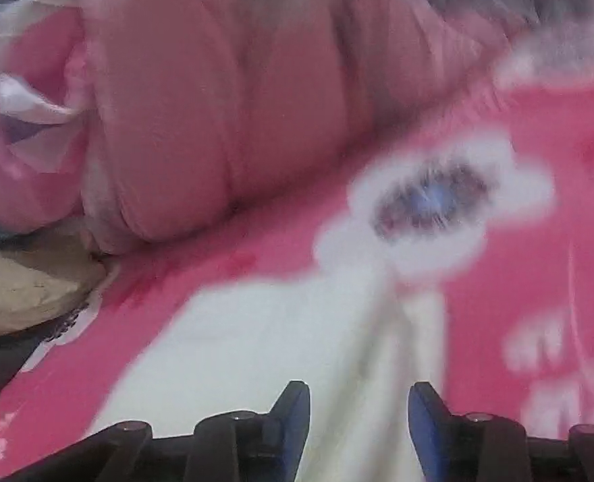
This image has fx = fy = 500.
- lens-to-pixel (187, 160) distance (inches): 23
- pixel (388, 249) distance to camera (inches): 17
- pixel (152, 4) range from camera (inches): 19
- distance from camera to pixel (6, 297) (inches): 27
